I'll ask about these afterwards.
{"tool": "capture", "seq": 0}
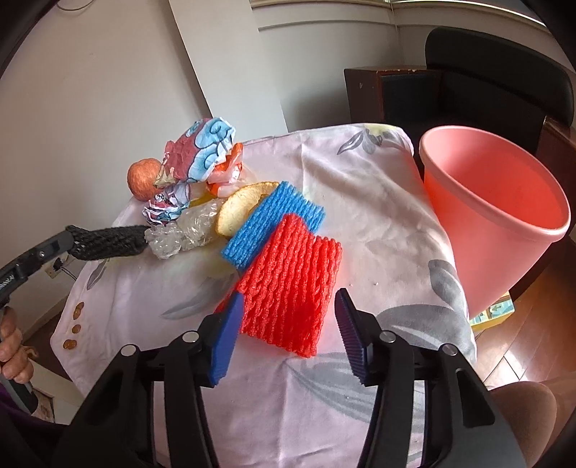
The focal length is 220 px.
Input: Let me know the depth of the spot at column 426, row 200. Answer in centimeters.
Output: approx. 18.1 centimetres
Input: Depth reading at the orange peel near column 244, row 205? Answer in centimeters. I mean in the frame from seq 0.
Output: approx. 22.0 centimetres
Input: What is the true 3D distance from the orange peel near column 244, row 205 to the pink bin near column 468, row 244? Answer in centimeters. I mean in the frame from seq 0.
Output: approx. 23.0 centimetres
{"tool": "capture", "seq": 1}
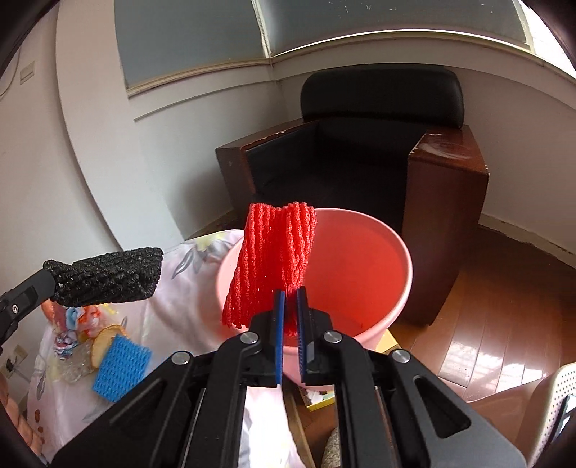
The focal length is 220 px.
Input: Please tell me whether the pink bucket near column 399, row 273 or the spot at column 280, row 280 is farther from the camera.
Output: the pink bucket near column 399, row 273
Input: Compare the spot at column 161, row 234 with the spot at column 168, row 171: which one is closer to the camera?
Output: the spot at column 161, row 234
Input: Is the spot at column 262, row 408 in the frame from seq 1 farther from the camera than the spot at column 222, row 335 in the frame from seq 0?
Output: yes
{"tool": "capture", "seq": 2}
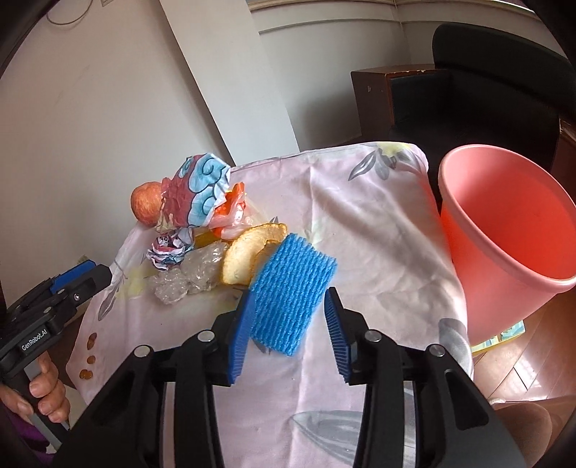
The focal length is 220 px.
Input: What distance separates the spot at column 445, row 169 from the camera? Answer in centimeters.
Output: approx. 18.5 centimetres
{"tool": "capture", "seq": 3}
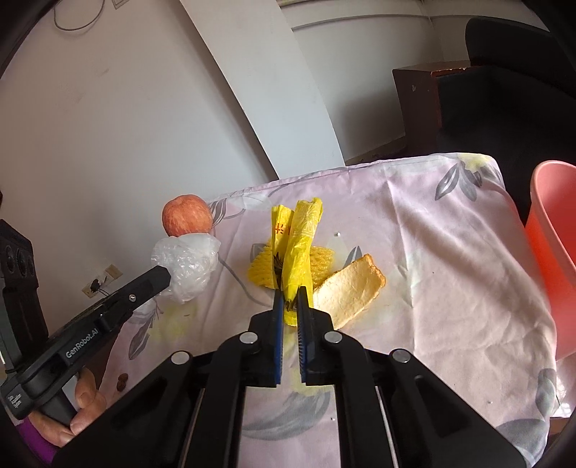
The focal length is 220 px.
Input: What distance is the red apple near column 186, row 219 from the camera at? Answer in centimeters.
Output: approx. 29.7 centimetres
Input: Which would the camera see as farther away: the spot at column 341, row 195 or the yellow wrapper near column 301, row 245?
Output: the spot at column 341, row 195
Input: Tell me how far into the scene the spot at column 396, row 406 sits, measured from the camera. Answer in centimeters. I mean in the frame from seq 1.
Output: approx. 4.9 centimetres
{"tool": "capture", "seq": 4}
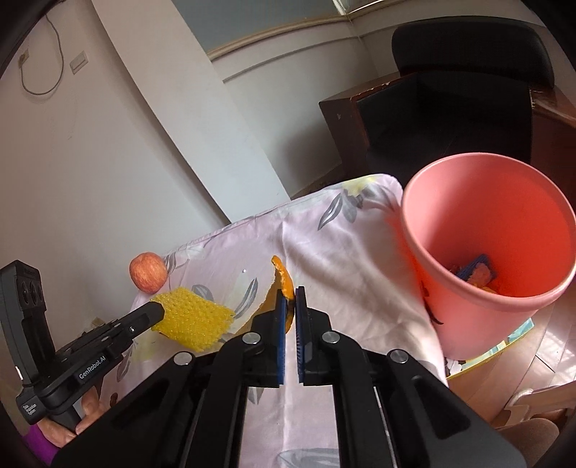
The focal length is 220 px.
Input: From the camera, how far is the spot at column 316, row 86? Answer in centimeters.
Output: approx. 101.9 centimetres
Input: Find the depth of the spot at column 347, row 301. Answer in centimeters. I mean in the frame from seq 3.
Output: approx. 17.0 centimetres
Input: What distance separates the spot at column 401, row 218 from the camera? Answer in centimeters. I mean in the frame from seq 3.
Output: approx. 20.5 centimetres
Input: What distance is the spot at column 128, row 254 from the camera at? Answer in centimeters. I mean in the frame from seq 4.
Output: approx. 86.4 centimetres
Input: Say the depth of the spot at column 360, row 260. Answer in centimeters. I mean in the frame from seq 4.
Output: approx. 21.6 centimetres
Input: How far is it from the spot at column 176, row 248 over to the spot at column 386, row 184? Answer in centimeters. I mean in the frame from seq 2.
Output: approx. 25.6 centimetres
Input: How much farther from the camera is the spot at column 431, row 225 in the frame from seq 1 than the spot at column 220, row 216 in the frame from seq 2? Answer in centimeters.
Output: 21.6 centimetres
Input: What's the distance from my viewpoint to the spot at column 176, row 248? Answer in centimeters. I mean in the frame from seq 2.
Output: approx. 22.0 centimetres
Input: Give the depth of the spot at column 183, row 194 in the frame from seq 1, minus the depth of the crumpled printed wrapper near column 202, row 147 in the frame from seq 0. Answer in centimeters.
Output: 92.6 centimetres
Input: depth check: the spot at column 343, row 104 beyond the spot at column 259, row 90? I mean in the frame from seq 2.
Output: yes
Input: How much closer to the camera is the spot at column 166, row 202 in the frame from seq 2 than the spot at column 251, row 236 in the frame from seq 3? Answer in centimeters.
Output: 8.9 centimetres
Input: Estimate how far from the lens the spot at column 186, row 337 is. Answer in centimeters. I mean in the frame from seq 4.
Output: approx. 16.2 centimetres
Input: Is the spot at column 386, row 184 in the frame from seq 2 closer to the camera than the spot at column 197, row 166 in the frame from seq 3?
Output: yes
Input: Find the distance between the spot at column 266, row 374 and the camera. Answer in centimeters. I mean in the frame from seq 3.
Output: approx. 6.4 centimetres
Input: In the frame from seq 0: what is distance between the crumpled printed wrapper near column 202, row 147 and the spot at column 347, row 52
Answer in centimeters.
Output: approx. 124.7 centimetres
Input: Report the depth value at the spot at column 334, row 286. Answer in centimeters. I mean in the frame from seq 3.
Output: approx. 18.0 centimetres
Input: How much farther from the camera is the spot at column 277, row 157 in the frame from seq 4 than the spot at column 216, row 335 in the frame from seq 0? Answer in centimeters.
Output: 105.2 centimetres
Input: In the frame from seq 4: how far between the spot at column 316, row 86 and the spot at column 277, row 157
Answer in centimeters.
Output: approx. 47.8 centimetres
